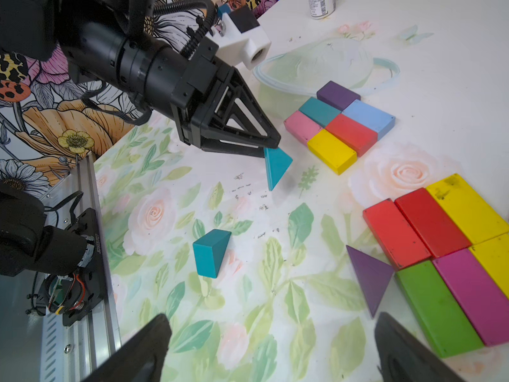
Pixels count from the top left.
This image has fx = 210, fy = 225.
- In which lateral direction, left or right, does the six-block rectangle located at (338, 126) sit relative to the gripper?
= right
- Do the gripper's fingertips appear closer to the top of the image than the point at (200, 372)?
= yes
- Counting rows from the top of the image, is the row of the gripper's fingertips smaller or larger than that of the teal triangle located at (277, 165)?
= larger
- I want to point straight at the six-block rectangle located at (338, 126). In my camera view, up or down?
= up
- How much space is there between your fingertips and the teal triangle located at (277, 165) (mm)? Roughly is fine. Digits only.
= 174
